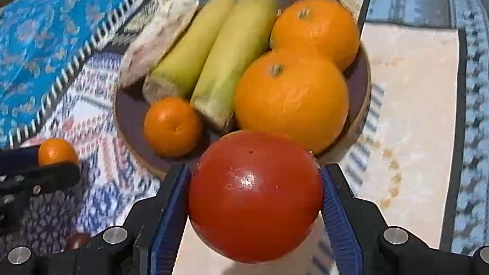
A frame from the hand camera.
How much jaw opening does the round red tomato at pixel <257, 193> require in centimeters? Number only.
4.2

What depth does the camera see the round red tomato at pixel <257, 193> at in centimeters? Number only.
9.7

